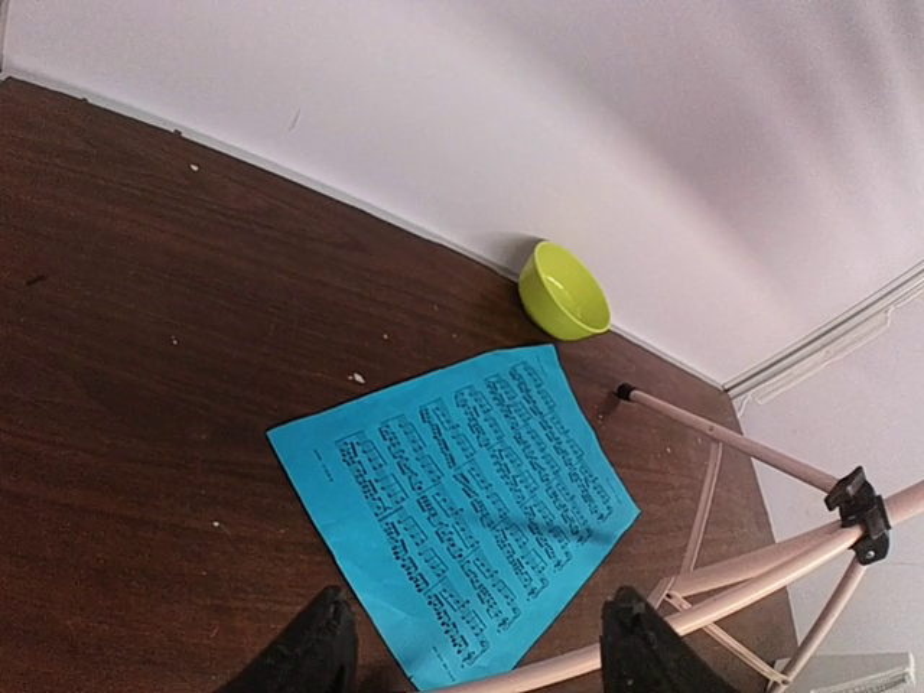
- Need depth of the blue sheet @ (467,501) from the camera.
- around 33.5 centimeters
- Could you tell me how far to the left or right the blue sheet is from the fingers?
- left 0.9 centimeters
